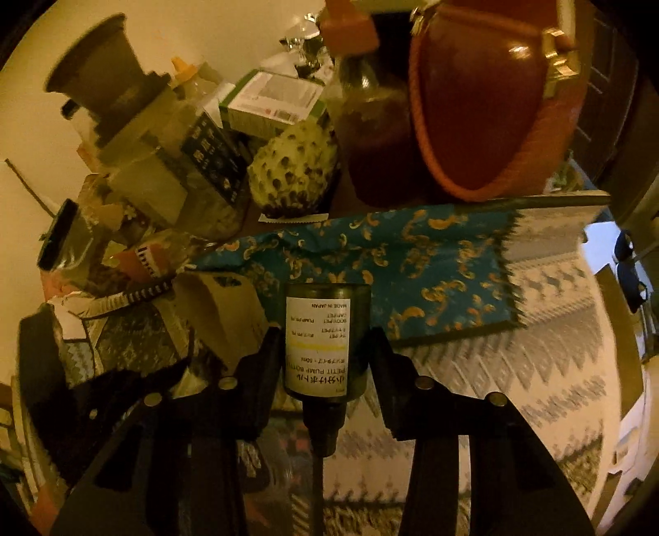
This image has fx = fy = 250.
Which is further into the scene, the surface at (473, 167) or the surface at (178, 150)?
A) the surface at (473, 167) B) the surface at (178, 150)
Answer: B) the surface at (178, 150)
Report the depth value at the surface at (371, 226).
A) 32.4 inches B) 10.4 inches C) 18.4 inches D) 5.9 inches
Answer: D) 5.9 inches
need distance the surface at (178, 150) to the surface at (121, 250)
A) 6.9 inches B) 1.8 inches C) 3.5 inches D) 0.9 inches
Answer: A) 6.9 inches
